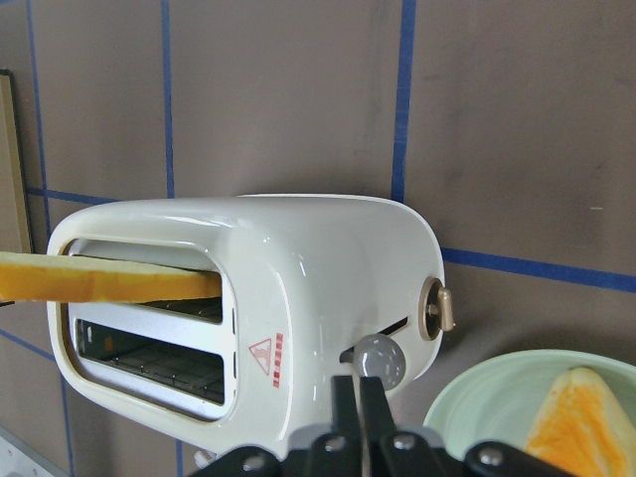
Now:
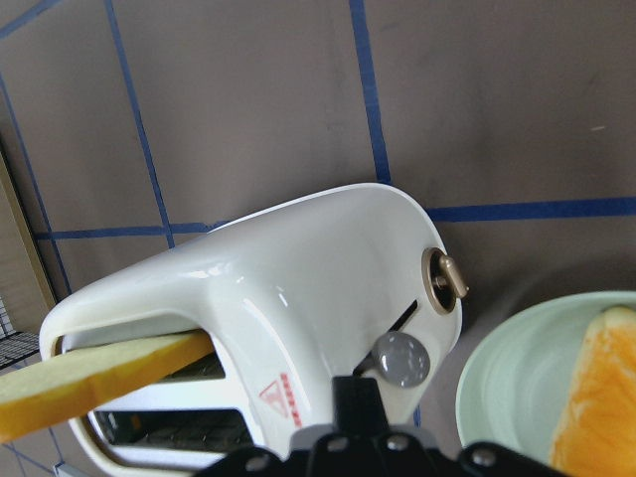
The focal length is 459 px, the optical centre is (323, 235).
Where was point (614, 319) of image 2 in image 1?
[580, 378]
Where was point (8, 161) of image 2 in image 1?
[17, 111]
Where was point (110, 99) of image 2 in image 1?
[143, 77]
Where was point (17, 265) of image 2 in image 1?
[0, 215]
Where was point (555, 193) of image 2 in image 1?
[548, 256]
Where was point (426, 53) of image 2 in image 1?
[460, 108]
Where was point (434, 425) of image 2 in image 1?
hidden
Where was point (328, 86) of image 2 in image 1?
[363, 116]
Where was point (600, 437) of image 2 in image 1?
out of view
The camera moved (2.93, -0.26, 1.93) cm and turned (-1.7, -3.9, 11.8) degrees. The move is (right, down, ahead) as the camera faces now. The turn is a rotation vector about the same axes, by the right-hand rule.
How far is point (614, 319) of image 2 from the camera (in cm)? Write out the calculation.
In image 1: (580, 378)
Lens distortion: small
Corrected for the turn = (580, 378) rotated by (1.7, 3.9, -11.8) degrees = (644, 309)
Shift in x = 644 - 614 = 30 px
Pixels from centre = 644 - 323 = 321 px
Depth = (focal length * move right - pixels from centre * move ahead) / shift = (459 * 2.93 - 321 * 1.93) / 30 = (1344.87 - 619.53) / 30 = 725.34 / 30 = 24.2 cm
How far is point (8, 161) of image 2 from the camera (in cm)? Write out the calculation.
In image 1: (17, 111)
Lens distortion: small
Corrected for the turn = (17, 111) rotated by (1.7, 3.9, -11.8) degrees = (39, 162)
Shift in x = 39 - 8 = 31 px
Pixels from centre = 39 - 323 = -284 px
Depth = (focal length * move right - pixels from centre * move ahead) / shift = (459 * 2.93 - (-284) * 1.93) / 31 = (1344.87 - (-548.12)) / 31 = 1892.99 / 31 = 61.1 cm
